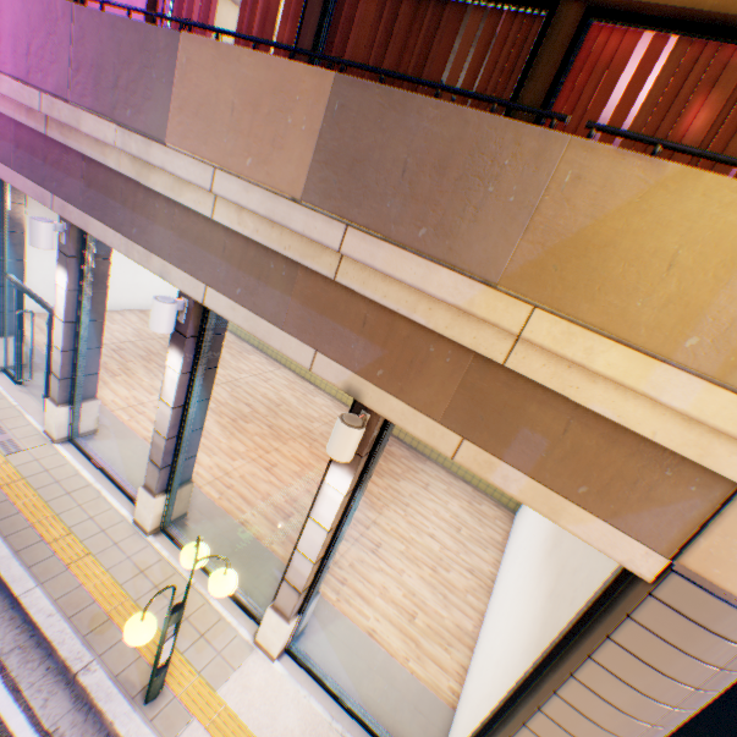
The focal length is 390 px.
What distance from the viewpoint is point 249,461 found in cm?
898

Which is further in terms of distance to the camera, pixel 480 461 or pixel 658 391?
pixel 480 461

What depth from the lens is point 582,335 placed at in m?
2.83

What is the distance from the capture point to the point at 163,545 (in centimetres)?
637

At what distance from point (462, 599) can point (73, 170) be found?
9844mm

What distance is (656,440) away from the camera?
110 inches

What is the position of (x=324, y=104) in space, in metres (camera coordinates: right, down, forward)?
(-0.39, -2.29, 3.46)

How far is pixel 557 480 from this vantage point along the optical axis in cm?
327

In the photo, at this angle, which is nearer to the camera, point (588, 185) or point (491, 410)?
point (588, 185)

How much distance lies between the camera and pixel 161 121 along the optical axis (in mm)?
4397

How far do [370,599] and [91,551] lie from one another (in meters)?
4.62

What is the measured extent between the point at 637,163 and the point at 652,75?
3.94 metres

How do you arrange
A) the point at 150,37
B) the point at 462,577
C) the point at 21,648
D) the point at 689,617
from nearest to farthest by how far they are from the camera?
the point at 689,617
the point at 150,37
the point at 21,648
the point at 462,577

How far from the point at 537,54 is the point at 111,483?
881cm

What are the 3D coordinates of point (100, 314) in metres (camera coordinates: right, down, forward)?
(-4.85, -0.96, 7.02)

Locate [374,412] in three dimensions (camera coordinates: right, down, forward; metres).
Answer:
(0.06, 0.46, 4.01)

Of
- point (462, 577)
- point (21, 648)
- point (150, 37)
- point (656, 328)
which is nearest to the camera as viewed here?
point (656, 328)

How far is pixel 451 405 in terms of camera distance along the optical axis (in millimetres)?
3591

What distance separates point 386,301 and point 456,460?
1610mm

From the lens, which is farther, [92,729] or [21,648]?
[21,648]

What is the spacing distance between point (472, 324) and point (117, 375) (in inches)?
395

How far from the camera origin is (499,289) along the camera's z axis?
3.06 m

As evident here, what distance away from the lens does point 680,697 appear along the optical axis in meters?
3.14
